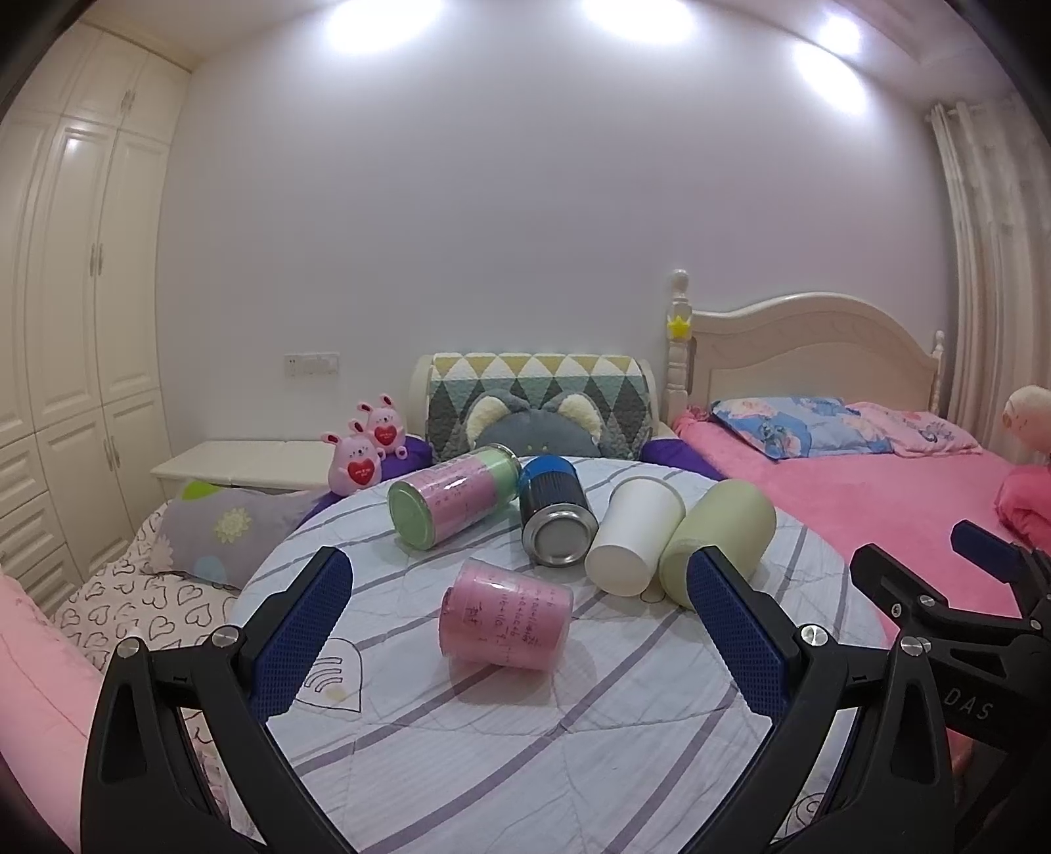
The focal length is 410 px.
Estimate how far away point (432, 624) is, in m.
0.256
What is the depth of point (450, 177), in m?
1.136
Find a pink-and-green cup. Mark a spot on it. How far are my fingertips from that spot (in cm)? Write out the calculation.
Where the fingertips would meet: pixel (515, 537), depth ≈ 13.1 cm
Pink-and-green cup: pixel (454, 496), depth ≈ 35.5 cm
Ahead = object depth − fingertip depth = 35.5 − 13.1 = 22.4 cm
Right of the fingertips ≈ -5.5 cm
Down from the fingertips ≈ 2.3 cm
Total distance = √(ahead² + right² + down²) = √(22.4² + (-5.5)² + 2.3²) = 23.2 cm
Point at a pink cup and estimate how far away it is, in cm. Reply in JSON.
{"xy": [504, 623], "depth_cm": 20.2}
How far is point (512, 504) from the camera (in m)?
0.446
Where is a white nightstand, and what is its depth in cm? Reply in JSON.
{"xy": [244, 464], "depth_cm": 118.4}
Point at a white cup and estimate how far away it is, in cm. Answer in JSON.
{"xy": [636, 536], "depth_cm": 28.3}
